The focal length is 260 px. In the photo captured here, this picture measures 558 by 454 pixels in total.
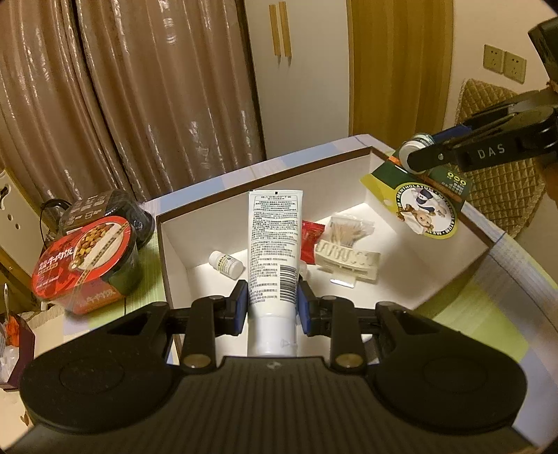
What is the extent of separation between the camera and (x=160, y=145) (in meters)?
1.283

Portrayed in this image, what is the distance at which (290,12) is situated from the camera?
664 millimetres

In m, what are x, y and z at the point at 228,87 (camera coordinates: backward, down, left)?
(-1.214, -0.708, 0.239)

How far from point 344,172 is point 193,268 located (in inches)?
11.00

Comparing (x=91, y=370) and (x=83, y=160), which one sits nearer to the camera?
(x=91, y=370)

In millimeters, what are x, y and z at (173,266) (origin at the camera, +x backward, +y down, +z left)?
(-303, 54, 125)

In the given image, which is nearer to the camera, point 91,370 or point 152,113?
point 91,370

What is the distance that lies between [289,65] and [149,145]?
0.857 m

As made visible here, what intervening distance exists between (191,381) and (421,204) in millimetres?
210

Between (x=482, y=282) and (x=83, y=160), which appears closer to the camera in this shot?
(x=482, y=282)

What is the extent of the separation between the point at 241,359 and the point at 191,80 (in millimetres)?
1376

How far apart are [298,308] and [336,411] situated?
0.096 metres

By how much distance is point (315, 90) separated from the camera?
770 mm

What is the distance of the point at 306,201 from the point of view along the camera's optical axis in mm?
398

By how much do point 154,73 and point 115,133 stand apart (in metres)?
0.366

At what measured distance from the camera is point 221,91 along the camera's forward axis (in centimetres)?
122.1

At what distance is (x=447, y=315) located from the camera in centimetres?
28.0

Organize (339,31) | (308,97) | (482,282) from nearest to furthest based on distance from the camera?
1. (482,282)
2. (339,31)
3. (308,97)

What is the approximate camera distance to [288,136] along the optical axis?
1.132 metres

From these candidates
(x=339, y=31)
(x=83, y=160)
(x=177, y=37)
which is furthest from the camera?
(x=83, y=160)

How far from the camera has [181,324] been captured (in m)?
0.093

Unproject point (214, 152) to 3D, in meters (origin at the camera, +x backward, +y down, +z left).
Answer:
(-1.442, -0.410, 0.346)

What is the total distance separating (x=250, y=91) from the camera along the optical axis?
1.263 m
